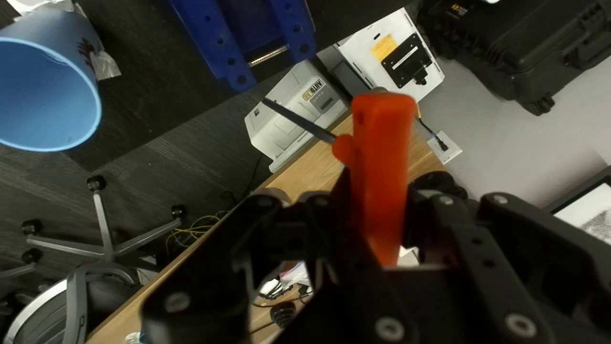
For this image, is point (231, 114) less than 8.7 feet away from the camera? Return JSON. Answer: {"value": true}
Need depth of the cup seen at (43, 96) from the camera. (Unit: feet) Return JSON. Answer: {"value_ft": 1.0}
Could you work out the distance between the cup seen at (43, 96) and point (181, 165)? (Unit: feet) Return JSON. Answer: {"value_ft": 4.6}
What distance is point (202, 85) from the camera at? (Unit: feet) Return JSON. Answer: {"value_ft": 1.4}
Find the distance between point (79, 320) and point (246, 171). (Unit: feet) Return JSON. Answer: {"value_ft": 3.0}
